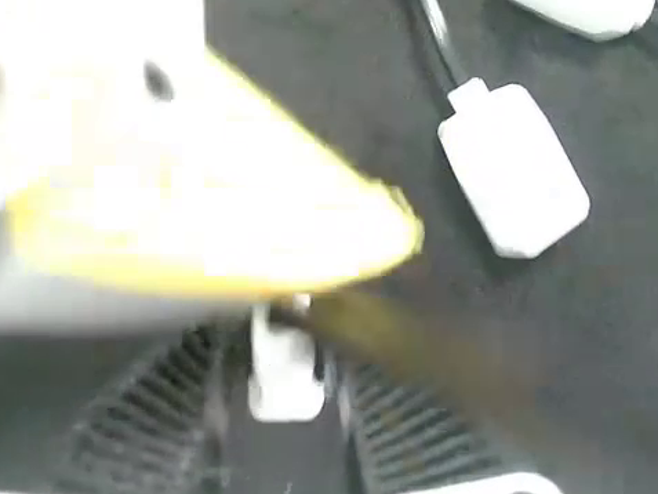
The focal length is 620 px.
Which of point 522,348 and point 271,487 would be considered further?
point 522,348

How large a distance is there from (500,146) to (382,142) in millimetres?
39

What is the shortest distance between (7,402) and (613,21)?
0.233 m

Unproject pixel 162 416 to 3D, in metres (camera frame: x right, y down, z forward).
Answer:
(-0.023, 0.023, 0.089)

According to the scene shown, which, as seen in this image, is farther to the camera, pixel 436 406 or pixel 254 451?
pixel 254 451

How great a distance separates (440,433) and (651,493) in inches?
7.31

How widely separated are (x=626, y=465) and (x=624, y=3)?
16.4 centimetres

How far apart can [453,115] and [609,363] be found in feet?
0.348

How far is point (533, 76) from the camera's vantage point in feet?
0.744

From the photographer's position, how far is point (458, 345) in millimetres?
217

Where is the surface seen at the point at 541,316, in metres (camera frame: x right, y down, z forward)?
(0.075, 0.025, 0.224)

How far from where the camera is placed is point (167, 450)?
0.273 ft

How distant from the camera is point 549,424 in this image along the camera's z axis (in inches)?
8.81

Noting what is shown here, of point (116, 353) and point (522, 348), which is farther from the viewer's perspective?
point (522, 348)

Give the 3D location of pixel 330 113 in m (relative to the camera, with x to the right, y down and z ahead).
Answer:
(0.000, -0.045, 0.209)

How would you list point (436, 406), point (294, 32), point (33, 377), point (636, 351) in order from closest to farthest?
point (436, 406) → point (33, 377) → point (294, 32) → point (636, 351)

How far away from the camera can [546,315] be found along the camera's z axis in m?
0.225

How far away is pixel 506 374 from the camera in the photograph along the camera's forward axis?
221 millimetres

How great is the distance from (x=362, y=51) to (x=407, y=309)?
8.9cm

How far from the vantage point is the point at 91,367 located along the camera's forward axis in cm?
19.1

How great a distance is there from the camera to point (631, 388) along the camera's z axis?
0.759 feet

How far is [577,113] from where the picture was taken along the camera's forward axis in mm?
230

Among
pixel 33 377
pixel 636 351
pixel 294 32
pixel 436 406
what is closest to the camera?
pixel 436 406
